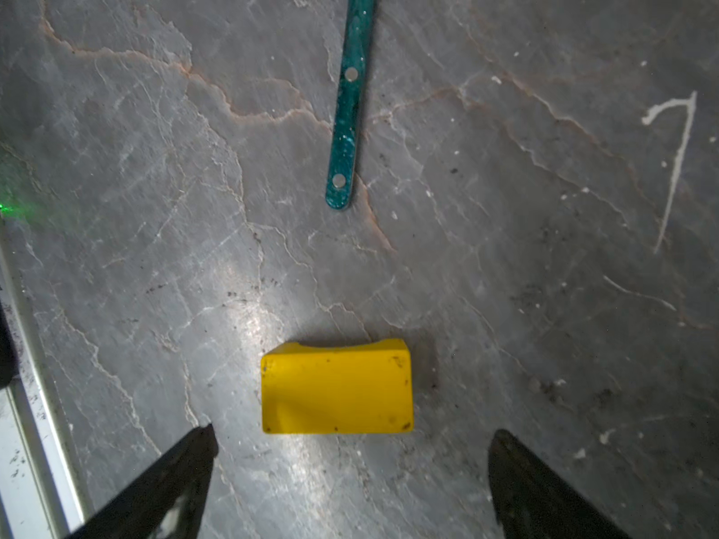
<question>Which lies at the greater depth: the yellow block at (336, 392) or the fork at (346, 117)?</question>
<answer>The fork.</answer>
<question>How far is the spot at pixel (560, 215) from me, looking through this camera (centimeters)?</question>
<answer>14.0 cm.</answer>
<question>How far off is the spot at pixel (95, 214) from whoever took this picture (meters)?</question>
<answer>0.152 m.</answer>
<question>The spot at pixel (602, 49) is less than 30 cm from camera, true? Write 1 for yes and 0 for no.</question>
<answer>1</answer>
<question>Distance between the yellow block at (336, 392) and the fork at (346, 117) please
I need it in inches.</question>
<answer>4.4 in.</answer>
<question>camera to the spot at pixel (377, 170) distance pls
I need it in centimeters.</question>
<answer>14.5 cm.</answer>
